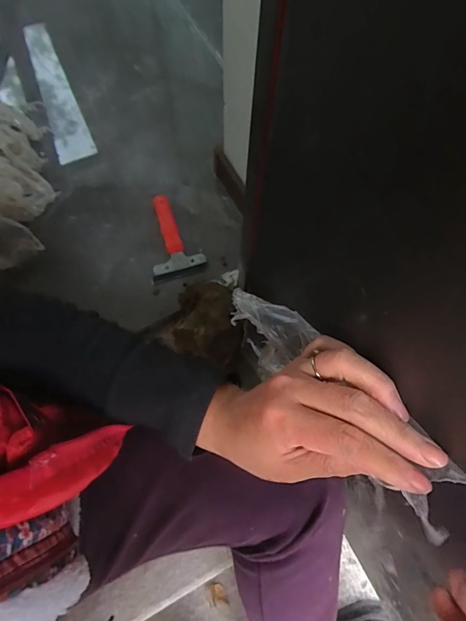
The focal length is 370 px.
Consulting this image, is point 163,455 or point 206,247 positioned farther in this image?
point 206,247

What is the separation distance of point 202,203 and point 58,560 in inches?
30.43

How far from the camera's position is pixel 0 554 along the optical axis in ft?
0.67

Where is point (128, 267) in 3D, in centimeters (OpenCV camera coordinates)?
(-22.0, -9.0, 77.2)

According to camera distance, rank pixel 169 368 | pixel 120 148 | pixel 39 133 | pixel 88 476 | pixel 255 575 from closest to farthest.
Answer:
1. pixel 88 476
2. pixel 169 368
3. pixel 255 575
4. pixel 39 133
5. pixel 120 148

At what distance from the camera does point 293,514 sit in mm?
333

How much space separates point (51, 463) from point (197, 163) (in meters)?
0.94

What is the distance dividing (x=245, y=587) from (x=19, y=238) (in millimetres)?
675

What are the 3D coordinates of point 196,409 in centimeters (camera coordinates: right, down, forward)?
(-3.0, 8.1, 29.9)

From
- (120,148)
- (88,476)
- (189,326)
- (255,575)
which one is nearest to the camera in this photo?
(88,476)

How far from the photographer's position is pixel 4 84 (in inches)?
27.28

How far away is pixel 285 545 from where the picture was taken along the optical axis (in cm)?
34.7

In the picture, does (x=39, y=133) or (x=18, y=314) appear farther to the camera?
(x=39, y=133)

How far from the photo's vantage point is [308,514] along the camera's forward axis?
33.4 centimetres

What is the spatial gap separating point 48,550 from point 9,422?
0.289ft

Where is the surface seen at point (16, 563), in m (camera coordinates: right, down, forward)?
(-0.126, 0.147, 0.212)

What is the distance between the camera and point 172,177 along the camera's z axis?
104.9 cm

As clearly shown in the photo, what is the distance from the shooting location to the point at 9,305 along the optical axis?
0.35 meters

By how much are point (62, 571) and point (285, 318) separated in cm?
24.8

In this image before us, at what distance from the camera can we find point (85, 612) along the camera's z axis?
52.0 cm

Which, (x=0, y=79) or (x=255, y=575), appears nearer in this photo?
(x=255, y=575)

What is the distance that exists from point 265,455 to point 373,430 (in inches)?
3.01

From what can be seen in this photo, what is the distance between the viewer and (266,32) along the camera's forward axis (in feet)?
0.92
